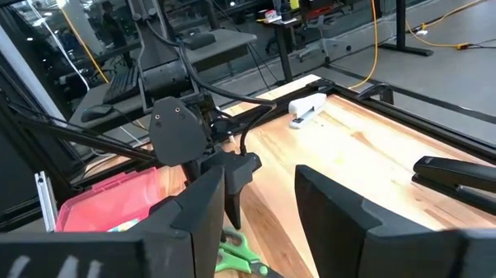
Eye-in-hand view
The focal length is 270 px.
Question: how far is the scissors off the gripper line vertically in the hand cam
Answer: Moving 24.9 centimetres down aligns it.

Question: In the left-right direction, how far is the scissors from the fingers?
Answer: For the scissors: 0.9 centimetres to the left.

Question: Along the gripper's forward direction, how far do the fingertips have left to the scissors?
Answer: 19.4 centimetres more.

